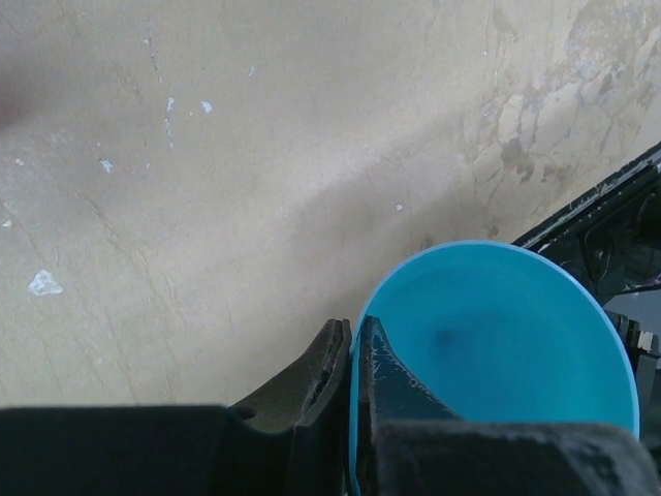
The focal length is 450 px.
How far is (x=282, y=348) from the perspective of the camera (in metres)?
0.371

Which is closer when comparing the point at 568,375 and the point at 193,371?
the point at 568,375

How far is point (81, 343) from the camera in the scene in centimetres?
31.6

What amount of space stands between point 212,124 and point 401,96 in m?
0.142

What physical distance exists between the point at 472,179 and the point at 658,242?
240 millimetres

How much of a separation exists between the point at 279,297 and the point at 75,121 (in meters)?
0.176

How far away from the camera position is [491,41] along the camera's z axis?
1.154 ft

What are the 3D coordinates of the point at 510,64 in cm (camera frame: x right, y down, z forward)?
(15.4, -15.7, 36.4)

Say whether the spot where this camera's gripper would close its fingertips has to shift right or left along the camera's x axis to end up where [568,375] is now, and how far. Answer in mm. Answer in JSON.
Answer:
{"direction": "right", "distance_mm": 75}

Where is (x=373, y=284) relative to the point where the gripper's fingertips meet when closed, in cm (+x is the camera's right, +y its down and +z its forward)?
(2.9, 0.5, 23.6)

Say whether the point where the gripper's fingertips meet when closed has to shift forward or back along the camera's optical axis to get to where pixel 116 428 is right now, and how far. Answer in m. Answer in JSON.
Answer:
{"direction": "back", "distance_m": 0.114}

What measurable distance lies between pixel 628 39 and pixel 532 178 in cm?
16.5

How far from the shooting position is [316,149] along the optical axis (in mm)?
330

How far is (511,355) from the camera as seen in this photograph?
0.533ft

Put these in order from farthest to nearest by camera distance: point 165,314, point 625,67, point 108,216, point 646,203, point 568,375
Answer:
point 646,203 > point 625,67 > point 165,314 > point 108,216 > point 568,375

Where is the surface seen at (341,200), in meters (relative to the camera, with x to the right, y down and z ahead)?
(0.009, -0.037, 0.350)

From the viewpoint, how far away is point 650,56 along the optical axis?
41.4 cm

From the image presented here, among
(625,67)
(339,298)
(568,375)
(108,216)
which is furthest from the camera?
(625,67)

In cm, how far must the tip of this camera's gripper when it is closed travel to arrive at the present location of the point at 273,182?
20.0

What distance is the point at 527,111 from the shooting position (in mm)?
384

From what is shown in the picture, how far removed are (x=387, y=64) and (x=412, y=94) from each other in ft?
0.100

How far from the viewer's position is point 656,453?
0.222 m

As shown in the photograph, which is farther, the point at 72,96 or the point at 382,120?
the point at 382,120

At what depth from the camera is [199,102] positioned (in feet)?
0.971

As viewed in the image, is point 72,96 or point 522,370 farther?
point 72,96

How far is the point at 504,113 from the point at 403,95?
103mm

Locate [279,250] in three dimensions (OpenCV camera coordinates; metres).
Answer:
(-0.038, 0.002, 0.344)
